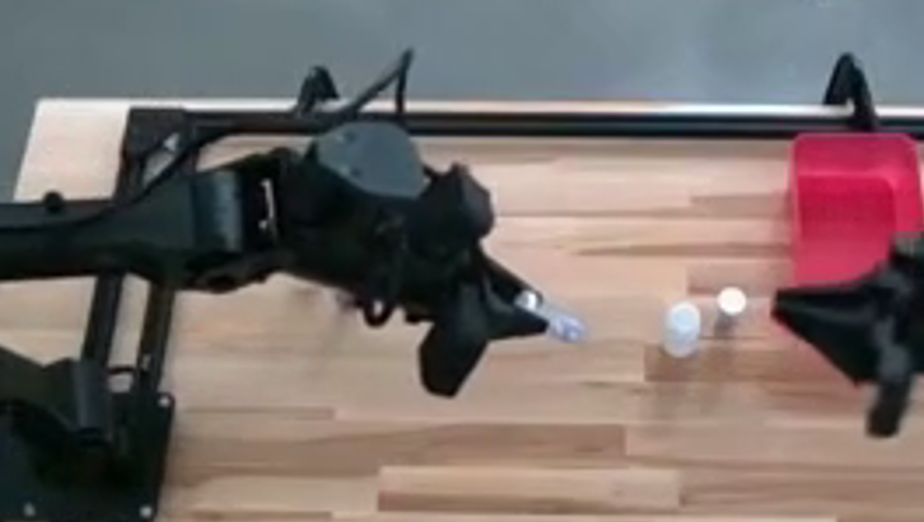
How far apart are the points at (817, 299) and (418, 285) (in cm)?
28.7
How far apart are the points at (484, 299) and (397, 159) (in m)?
0.126
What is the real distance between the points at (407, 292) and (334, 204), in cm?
10.3
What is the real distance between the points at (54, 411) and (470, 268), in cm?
35.3
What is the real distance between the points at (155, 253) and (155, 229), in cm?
1.6
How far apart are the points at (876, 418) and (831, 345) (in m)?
0.078
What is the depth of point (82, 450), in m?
0.912
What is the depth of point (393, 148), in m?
0.722
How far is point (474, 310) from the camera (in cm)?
76.3
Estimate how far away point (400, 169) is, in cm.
71.6
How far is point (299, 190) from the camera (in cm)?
71.6
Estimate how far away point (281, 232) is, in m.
0.718
